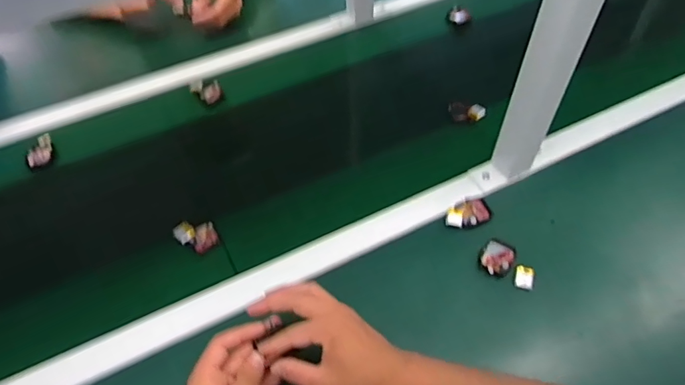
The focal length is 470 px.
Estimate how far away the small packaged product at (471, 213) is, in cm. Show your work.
Edges: (444, 223), (489, 207)
True size ≈ 6.1 cm
Apparent size = √((489 - 444)² + (223 - 207)²) = 48 px
Distance = focal length · true size / apparent size = 470 · 6.1 / 48 = 59.7 cm
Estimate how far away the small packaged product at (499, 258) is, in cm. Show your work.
Edges: (507, 243), (487, 274)
True size ≈ 4.4 cm
Apparent size = √((507 - 487)² + (274 - 243)²) = 37 px
Distance = focal length · true size / apparent size = 470 · 4.4 / 37 = 55.9 cm
